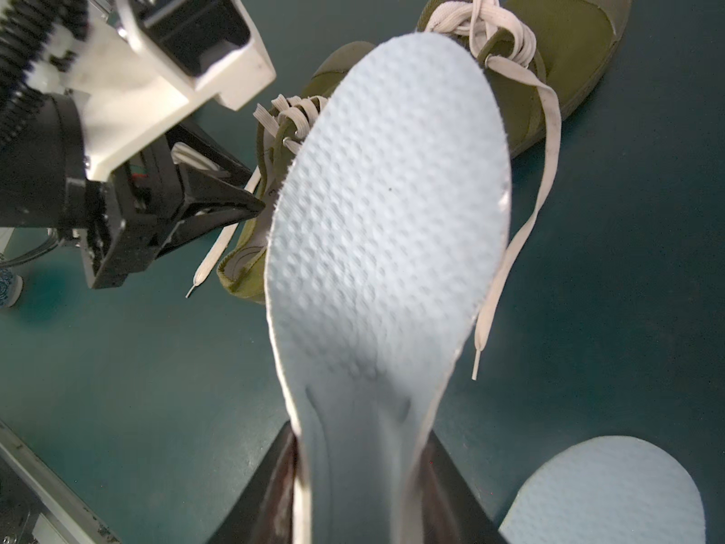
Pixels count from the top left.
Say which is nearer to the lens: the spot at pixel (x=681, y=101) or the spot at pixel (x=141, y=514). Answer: spot at pixel (x=681, y=101)
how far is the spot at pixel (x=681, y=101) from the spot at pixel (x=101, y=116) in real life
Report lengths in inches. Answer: 15.1
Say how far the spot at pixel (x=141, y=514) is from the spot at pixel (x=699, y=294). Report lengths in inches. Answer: 19.6
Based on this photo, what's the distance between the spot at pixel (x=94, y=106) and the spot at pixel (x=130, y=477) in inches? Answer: 13.8
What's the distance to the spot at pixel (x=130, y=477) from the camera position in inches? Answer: 12.2
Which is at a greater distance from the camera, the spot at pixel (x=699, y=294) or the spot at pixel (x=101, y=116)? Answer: spot at pixel (x=699, y=294)
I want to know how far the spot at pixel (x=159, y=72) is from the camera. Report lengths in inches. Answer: 4.4
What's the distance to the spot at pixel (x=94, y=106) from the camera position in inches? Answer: 5.0
